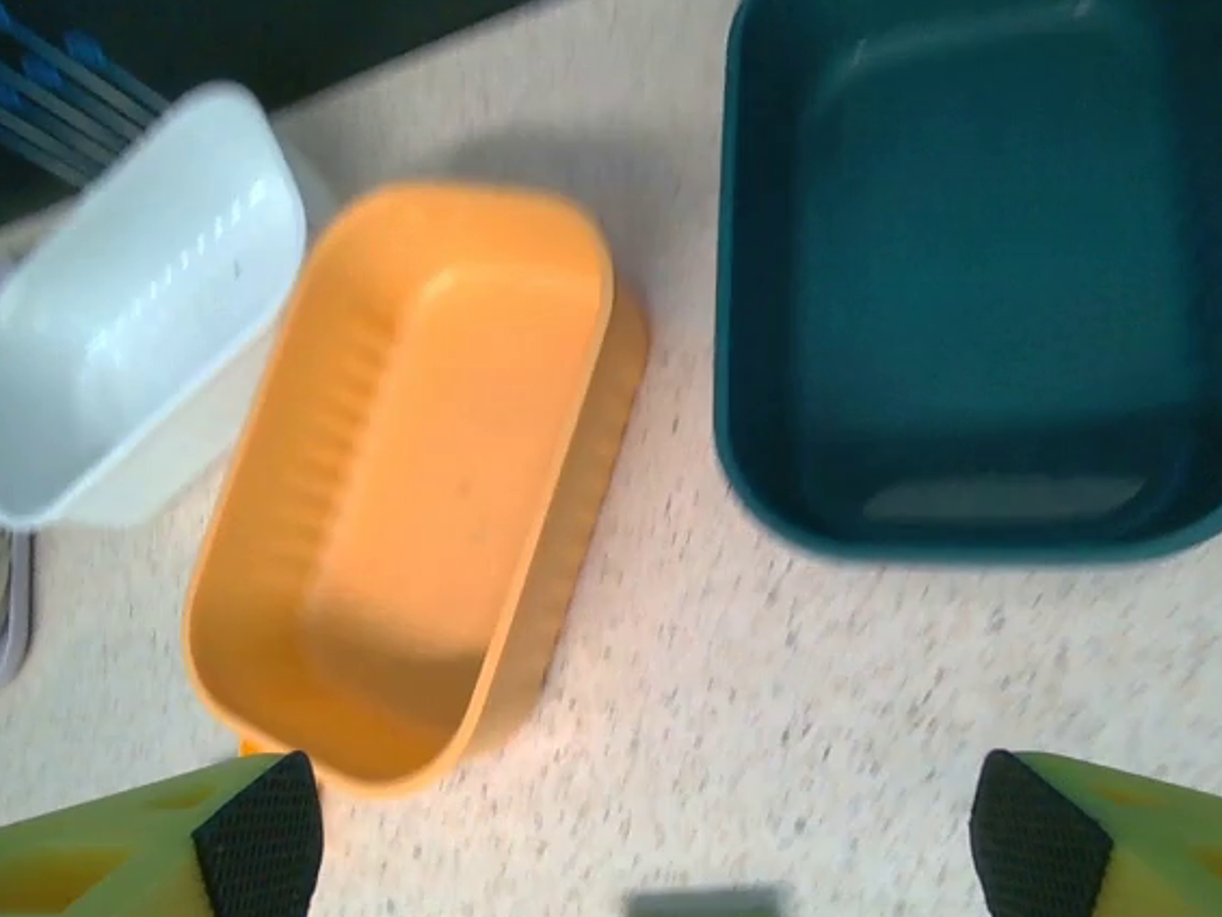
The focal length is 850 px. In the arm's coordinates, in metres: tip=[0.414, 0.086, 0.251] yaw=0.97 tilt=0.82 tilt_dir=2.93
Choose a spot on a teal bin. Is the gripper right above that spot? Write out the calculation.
Teal bin: at (995, 256)
Spot straight below the gripper: (899, 745)
Gap right in the picture ~ 0.054 m
Gap up in the picture ~ 0.179 m
Picture right, in the arm's axes = (cos(yaw), sin(yaw)) = (cos(0.97), sin(0.97)) = (0.565, 0.825)
Picture up, in the arm's axes = (-sin(yaw), cos(yaw)) = (-0.825, 0.565)
Move = gap right * picture right + gap up * picture up = 0.054 * (0.565, 0.825) + 0.179 * (-0.825, 0.565) = (-0.117, 0.146) m
Target = tip + move = (0.414, 0.086) + (-0.117, 0.146) = (0.297, 0.232) m
Distance to move = sqrt((-0.117)**2 + 0.146**2) = 0.187 m
Lined up (within 0.02 m)? 0.187 >= 0.02, so no
